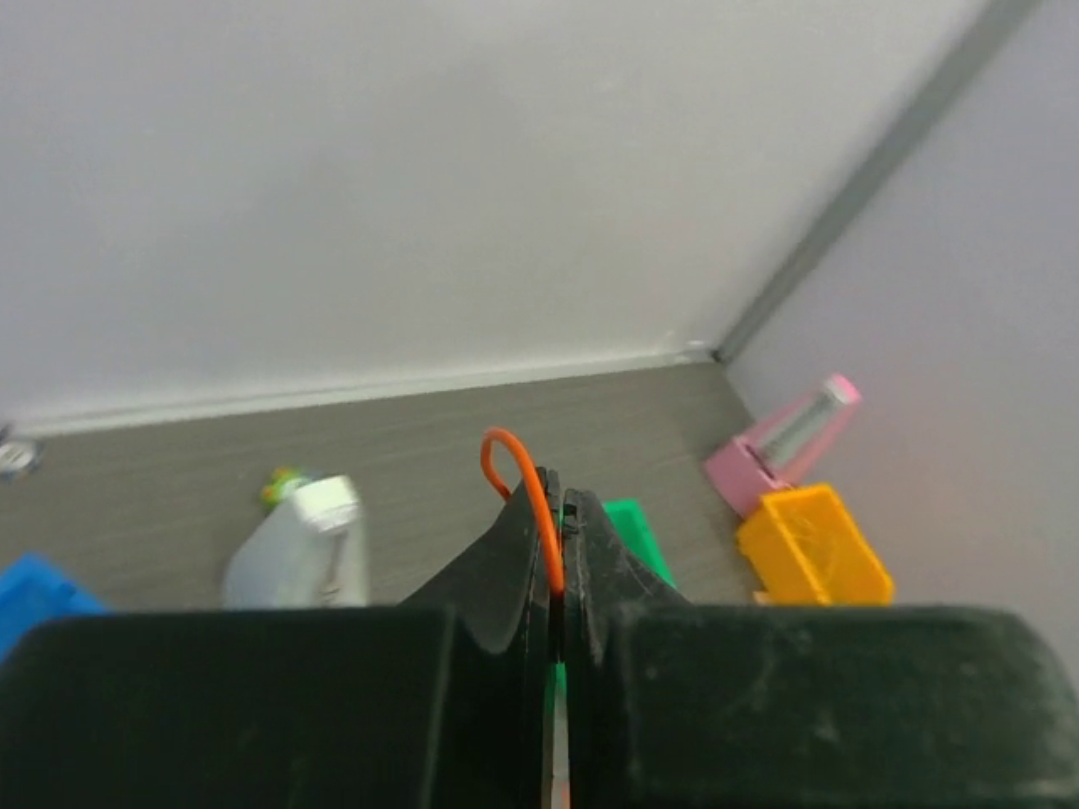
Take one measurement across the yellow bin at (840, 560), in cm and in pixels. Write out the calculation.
True size: about 13.4 cm
Edge pixels: (766, 587), (857, 529)
Apparent size = sqrt((857 - 766)^2 + (587 - 529)^2) = 108 px
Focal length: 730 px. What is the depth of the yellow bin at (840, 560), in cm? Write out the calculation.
Distance = focal length * true size / apparent size = 730 * 13.4 / 108 = 90.6 cm
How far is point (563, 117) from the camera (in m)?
0.642
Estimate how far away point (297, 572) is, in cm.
49.7
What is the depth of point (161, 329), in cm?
63.0
